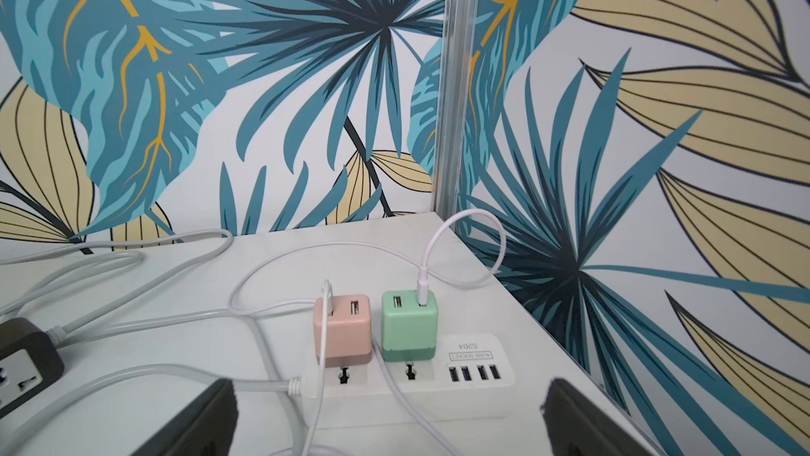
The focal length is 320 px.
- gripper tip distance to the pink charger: 130 mm
